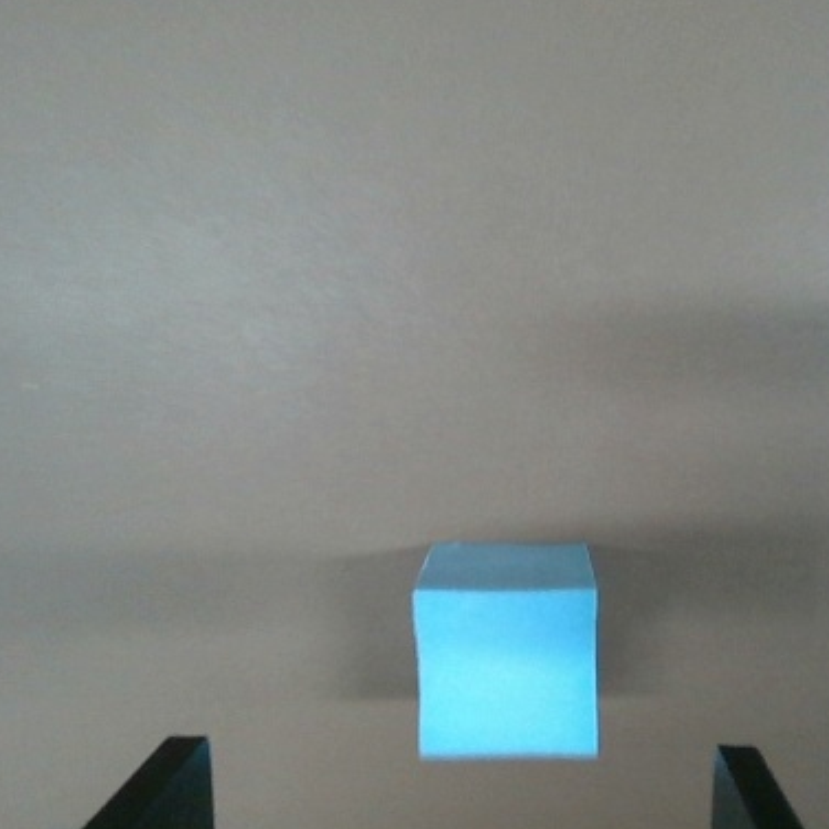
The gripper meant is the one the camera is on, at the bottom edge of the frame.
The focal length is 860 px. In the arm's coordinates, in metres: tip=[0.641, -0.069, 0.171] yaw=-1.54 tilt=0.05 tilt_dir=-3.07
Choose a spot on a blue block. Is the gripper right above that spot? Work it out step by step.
Blue block: at (504, 654)
Going straight down, the gripper lands at: (484, 613)
Error right in the image: about 0.006 m
Error up in the image: about -0.014 m
Image right, in the arm's axes = (cos(yaw), sin(yaw)) = (cos(-1.54), sin(-1.54)) = (0.031, -1.000)
Image up, in the arm's axes = (-sin(yaw), cos(yaw)) = (1.000, 0.031)
Move = error right * image right + error up * image up = 0.006 * (0.031, -1.000) + (-0.014) * (1.000, 0.031) = (-0.014, -0.006) m
Target = tip + move = (0.641, -0.069) + (-0.014, -0.006) = (0.627, -0.075) m
Distance to move = sqrt((-0.014)^2 + (-0.006)^2) = 0.015 m
Lined up (within 0.02 m)? 0.015 < 0.02, so yes
